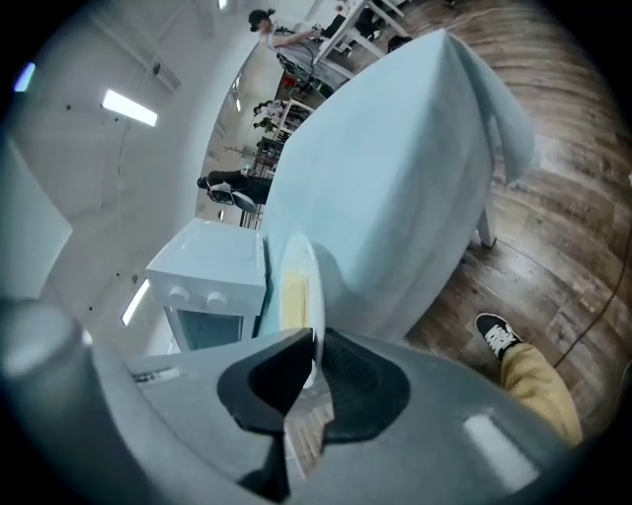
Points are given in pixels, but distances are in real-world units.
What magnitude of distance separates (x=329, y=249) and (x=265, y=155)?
4360 mm

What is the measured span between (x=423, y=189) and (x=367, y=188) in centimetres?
3.9

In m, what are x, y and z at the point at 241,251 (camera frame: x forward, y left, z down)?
(0.358, 0.197, -0.006)

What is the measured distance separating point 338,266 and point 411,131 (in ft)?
0.38

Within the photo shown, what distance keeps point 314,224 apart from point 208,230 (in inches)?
15.01

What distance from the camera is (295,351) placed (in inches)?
3.03

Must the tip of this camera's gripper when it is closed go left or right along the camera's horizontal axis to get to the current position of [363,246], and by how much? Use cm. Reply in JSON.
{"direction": "right", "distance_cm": 3.9}

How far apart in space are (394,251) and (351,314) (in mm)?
67

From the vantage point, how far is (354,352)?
6.8 cm

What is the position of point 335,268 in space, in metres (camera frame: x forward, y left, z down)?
(0.131, -0.015, 0.014)

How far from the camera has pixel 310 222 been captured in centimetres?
18.5

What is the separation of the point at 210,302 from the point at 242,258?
122mm

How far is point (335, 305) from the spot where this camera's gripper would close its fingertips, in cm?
3.0

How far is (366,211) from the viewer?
102 mm

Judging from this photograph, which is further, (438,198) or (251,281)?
(251,281)

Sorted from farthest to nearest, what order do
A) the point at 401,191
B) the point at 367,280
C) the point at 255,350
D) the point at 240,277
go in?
the point at 240,277 > the point at 367,280 > the point at 401,191 > the point at 255,350

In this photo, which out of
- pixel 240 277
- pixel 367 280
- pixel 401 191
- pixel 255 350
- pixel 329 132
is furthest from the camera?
pixel 240 277

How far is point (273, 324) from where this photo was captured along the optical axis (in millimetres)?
289

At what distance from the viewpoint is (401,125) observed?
0.07 meters

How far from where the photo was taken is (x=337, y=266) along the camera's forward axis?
0.13 metres

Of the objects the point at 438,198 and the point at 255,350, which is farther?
the point at 438,198

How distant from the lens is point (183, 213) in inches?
108.50

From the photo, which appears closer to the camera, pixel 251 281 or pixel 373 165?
pixel 373 165

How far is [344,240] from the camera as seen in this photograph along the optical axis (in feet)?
0.40

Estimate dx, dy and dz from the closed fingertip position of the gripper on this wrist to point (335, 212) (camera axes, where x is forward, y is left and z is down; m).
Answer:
(0.031, -0.023, -0.092)

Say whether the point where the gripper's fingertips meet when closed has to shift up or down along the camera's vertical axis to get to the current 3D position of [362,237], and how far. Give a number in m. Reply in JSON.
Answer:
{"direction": "up", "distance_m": 0.065}

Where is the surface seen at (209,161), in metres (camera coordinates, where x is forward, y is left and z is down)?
(2.808, 2.636, -2.251)
